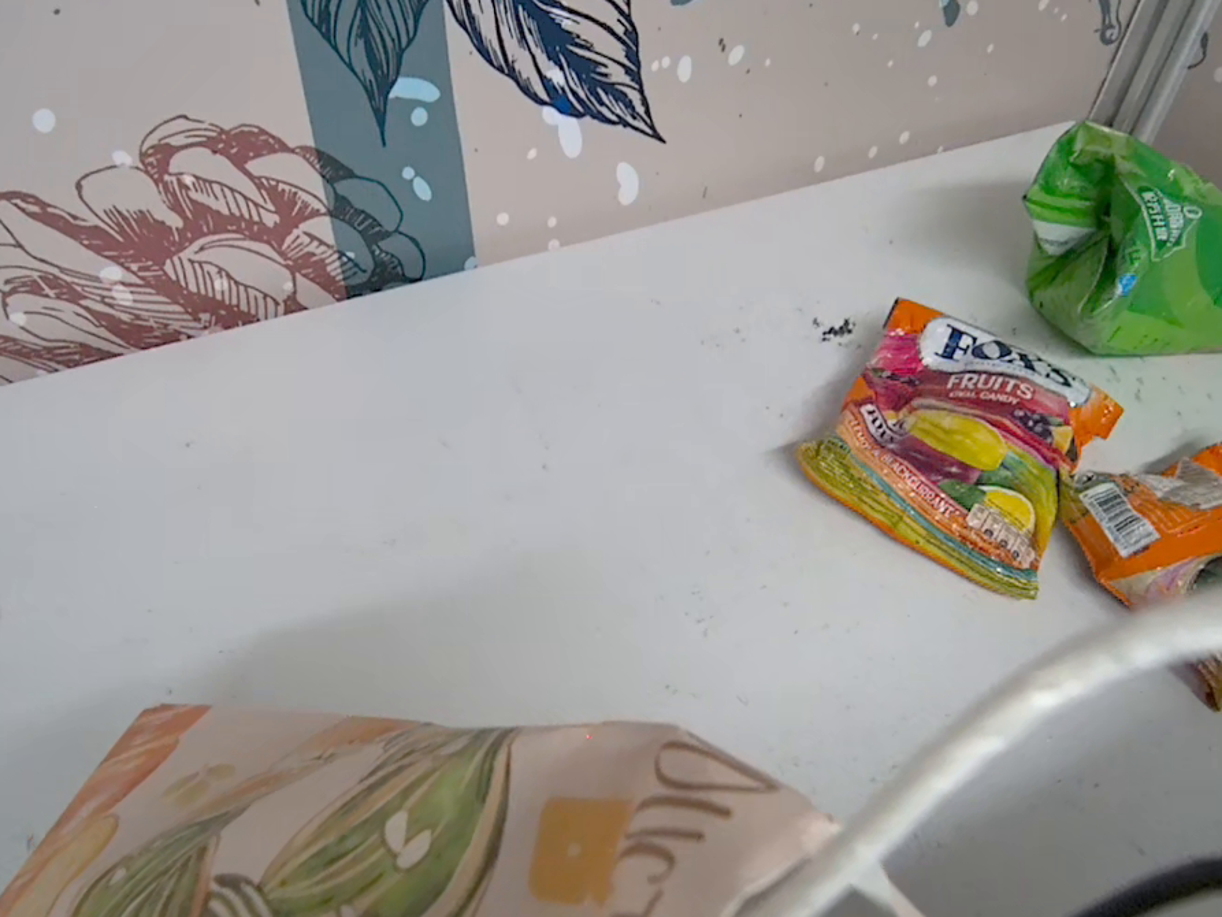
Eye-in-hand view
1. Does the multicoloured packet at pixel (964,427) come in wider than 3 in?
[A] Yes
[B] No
[A]
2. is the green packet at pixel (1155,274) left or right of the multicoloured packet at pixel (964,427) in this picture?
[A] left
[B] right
[B]
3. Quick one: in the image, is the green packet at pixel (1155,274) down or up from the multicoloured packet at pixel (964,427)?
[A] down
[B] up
[B]
